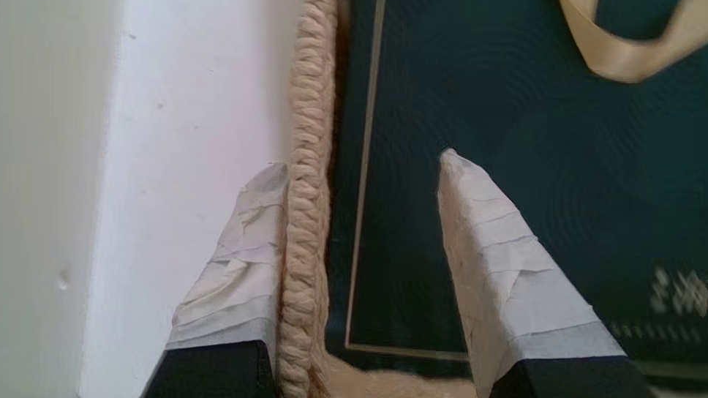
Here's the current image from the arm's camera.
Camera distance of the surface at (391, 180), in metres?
Close to 0.197 metres.
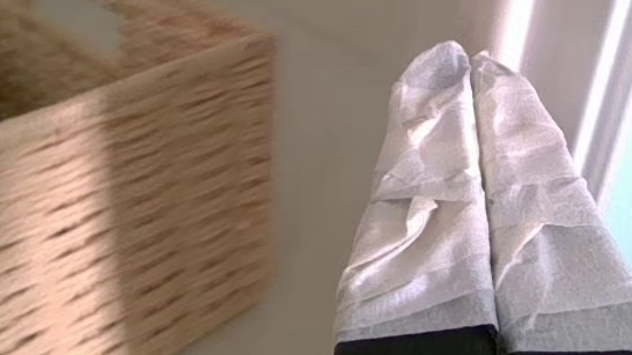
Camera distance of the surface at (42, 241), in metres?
Close to 0.264 metres.
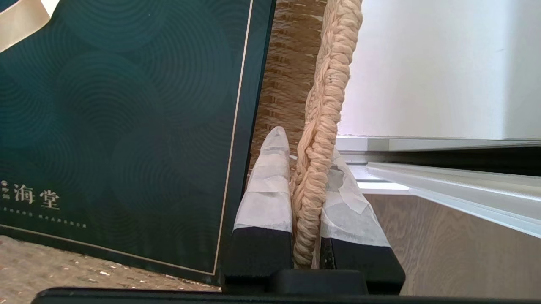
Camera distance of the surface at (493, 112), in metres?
Close to 0.207 metres.
